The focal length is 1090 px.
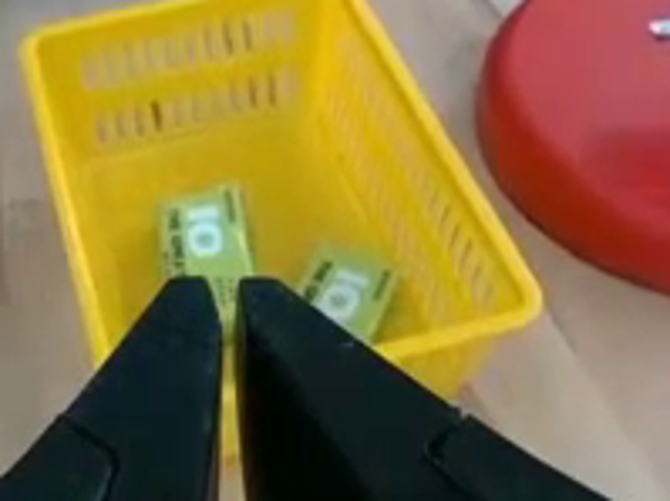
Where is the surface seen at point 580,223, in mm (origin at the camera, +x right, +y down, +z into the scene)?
(74, -9, 358)

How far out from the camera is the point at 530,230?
372mm

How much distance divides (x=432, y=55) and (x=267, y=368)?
1.121ft

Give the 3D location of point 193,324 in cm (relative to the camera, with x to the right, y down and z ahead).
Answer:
(-1.2, 0.6, 9.5)

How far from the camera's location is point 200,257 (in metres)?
0.334

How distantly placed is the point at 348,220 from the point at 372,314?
5.1cm

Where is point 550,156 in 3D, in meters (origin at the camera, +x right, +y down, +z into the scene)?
(0.066, -0.030, 0.360)

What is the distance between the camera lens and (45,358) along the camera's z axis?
0.329 metres

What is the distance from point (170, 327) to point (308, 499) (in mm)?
19

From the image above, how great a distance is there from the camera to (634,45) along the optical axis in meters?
0.387

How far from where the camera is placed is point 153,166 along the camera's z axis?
1.238 ft

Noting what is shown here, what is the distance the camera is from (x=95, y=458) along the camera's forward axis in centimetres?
7.0

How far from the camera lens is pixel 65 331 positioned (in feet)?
1.099

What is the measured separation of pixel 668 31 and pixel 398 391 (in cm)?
33.4

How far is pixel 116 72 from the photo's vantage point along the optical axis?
1.171 feet

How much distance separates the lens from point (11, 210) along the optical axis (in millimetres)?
364
